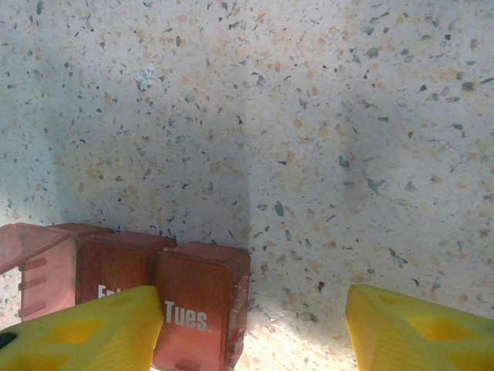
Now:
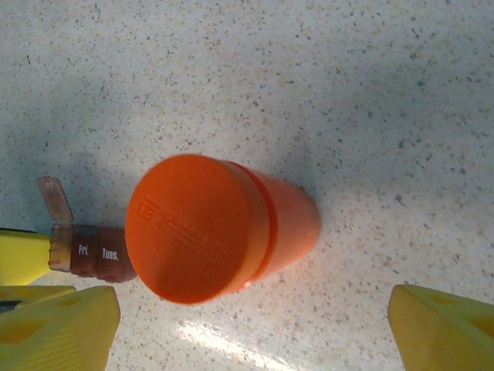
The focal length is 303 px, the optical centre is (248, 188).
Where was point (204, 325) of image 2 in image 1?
out of view
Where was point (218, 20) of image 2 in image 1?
out of view
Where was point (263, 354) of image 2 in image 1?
out of view
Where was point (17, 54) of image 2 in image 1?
out of view
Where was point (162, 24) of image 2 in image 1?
out of view
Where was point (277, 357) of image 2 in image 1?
out of view
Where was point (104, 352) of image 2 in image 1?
on the gripper
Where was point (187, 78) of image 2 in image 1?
out of view
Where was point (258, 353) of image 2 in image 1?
out of view
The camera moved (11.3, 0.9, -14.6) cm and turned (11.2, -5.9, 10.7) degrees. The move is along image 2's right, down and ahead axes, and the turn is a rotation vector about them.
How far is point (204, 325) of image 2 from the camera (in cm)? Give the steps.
Same point in image 1: out of view, so can't triangulate
Depth ≈ 21.5 cm
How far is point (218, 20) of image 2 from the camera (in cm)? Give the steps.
Same point in image 1: out of view, so can't triangulate
Depth ≈ 23.1 cm
